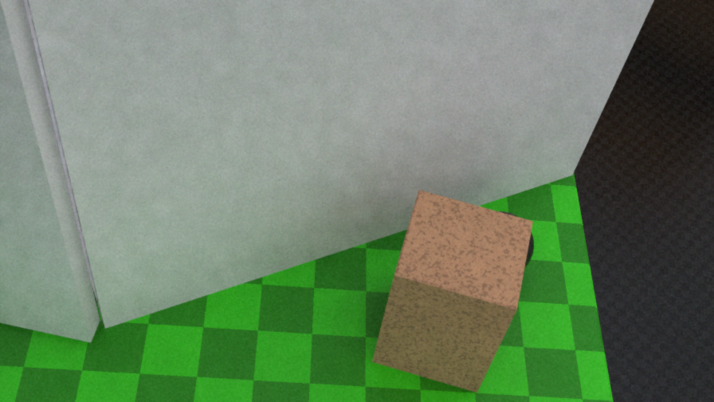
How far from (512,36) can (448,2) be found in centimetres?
5.6

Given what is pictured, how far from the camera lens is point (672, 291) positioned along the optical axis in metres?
1.65

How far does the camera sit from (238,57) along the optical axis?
0.38 meters

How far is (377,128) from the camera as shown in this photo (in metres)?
0.47

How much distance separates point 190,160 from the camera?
16.62 inches

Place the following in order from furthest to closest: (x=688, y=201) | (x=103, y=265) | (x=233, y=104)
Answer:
(x=688, y=201), (x=103, y=265), (x=233, y=104)

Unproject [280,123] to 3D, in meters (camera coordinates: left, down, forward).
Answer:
(0.036, -0.037, 0.430)

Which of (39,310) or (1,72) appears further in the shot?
(39,310)

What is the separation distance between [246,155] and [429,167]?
0.12 m

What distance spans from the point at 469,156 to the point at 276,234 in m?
0.12

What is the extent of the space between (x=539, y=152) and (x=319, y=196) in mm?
153

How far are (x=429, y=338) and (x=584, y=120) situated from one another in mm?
179

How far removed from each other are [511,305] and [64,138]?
0.21 meters

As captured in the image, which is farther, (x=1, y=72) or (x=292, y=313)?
(x=292, y=313)

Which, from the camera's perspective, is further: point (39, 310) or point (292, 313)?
point (292, 313)

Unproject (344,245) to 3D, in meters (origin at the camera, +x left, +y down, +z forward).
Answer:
(0.007, 0.027, 0.545)

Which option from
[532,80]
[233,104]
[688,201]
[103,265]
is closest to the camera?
[233,104]

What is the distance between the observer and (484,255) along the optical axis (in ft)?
1.46

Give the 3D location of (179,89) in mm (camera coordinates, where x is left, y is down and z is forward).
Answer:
(75, -47, 383)

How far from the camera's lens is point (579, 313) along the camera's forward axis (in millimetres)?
540

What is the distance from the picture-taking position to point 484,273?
43.9 cm

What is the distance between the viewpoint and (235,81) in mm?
394

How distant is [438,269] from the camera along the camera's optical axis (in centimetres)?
43.8
